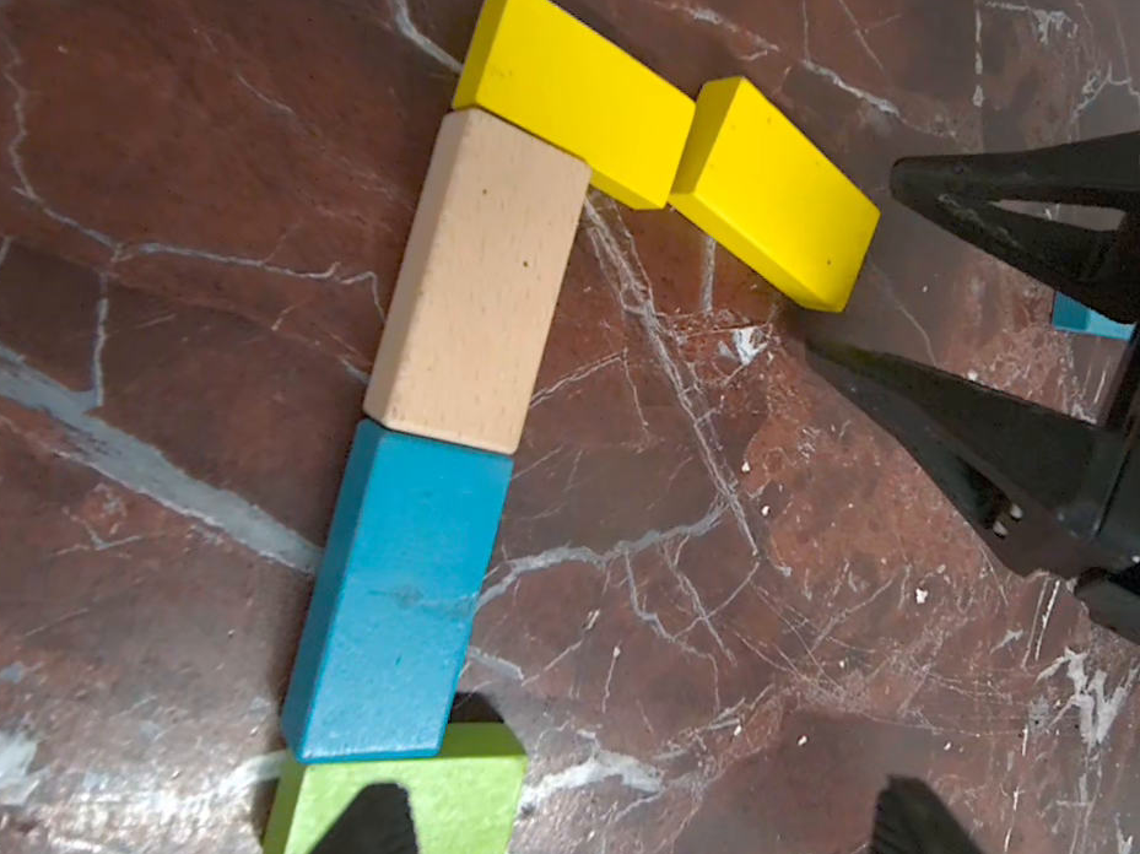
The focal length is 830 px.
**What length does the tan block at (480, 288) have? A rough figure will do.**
0.06 meters.

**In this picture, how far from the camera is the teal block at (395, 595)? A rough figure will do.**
0.16 meters.

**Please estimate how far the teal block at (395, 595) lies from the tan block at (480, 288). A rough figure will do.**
0.06 meters.

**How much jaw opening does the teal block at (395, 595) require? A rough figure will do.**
0.03 meters.

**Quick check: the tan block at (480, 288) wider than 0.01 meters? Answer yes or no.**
Yes.

